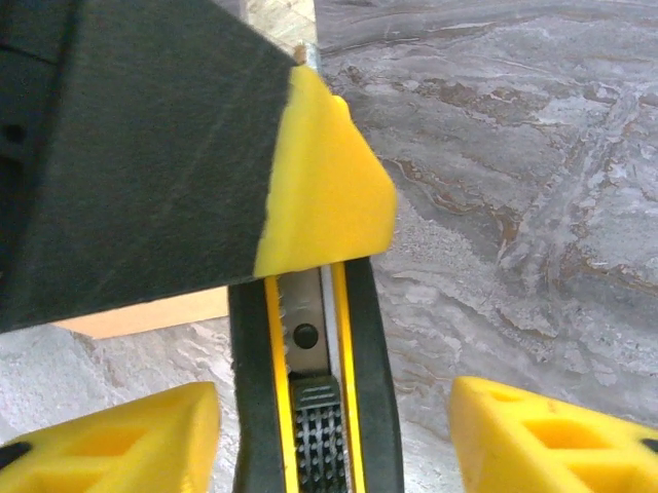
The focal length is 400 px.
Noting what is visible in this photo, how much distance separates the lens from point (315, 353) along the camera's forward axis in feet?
0.295

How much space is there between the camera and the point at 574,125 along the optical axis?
333 millimetres

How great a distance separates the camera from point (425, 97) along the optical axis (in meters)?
0.395

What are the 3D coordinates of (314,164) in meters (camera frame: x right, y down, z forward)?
(-0.003, -0.013, 0.063)

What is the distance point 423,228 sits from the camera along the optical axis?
331 millimetres

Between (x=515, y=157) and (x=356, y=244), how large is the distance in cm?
30.7

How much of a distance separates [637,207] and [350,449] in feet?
1.002

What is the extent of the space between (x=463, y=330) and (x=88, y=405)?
1.058 ft

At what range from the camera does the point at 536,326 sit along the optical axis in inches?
10.77

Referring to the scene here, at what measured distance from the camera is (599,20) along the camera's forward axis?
0.374m

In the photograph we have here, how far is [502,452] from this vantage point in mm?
67

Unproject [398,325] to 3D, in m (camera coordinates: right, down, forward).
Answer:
(0.051, 0.059, 0.301)

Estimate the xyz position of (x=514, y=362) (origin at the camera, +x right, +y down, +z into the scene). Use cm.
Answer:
(12.3, 7.7, 26.7)

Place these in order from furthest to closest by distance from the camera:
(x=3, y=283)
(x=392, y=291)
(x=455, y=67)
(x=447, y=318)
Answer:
(x=455, y=67), (x=392, y=291), (x=447, y=318), (x=3, y=283)

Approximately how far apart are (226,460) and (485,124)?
13.78 inches

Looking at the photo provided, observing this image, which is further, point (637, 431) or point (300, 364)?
point (300, 364)

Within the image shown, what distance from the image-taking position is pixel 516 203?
0.317m

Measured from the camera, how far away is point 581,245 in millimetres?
288

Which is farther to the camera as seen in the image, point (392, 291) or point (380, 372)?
point (392, 291)

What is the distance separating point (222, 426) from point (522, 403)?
0.280 metres

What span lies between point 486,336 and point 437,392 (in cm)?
5.2

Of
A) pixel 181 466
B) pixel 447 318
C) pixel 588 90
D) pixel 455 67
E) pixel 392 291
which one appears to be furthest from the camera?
pixel 455 67

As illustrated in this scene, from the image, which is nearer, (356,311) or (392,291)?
(356,311)
